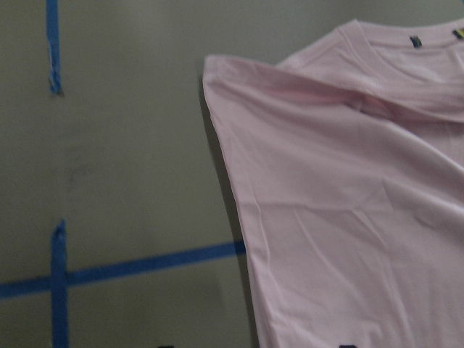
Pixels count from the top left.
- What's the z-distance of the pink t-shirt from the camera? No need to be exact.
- 268 millimetres
